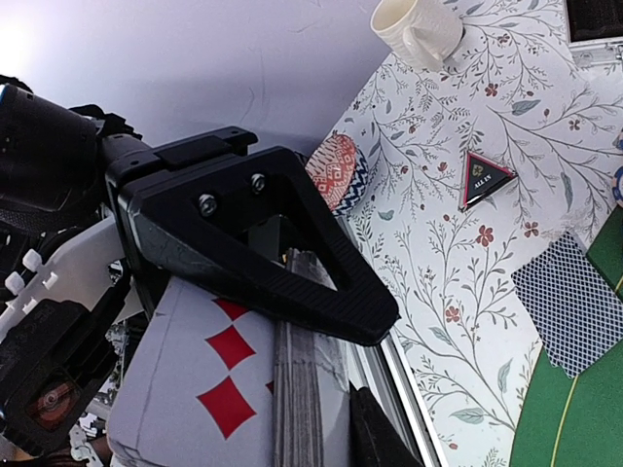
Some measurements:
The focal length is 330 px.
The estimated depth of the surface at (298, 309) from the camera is 8.6 cm.
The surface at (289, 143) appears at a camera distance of 63.1 cm.
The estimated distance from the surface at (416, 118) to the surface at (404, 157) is 5.6 cm.
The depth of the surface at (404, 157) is 39.0 cm.
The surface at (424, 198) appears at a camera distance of 34.6 cm.
